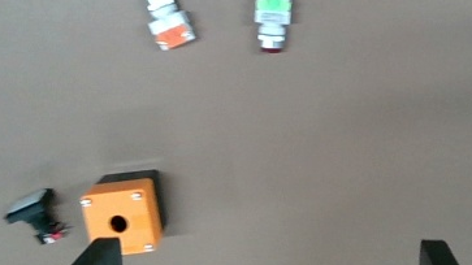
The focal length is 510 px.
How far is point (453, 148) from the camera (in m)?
0.628
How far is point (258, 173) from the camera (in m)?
0.627
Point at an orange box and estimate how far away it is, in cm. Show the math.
Location: (121, 208)
Endpoints: (85, 218), (160, 209)
Apparent span = sqrt((160 - 85)^2 + (218 - 209)^2) = 76 px
Real span ≈ 8.2 cm
Distance = focal length * real span / apparent span = 510 * 8.2 / 76 = 55.0 cm
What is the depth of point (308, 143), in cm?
62.2
